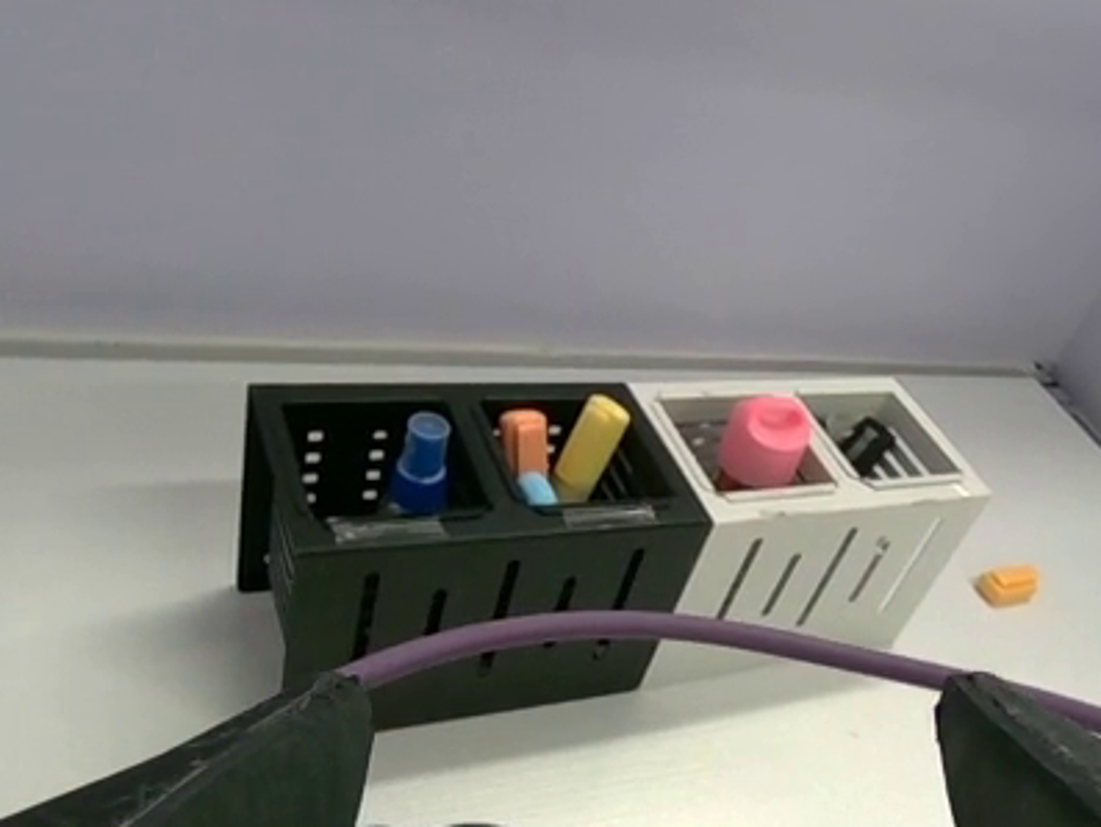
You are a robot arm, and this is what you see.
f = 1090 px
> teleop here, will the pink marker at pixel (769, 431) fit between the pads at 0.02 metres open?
no
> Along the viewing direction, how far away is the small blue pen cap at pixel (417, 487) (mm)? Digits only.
459
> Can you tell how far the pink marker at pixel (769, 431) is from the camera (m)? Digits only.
0.535
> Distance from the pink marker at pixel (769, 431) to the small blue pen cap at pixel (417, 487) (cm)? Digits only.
17.5
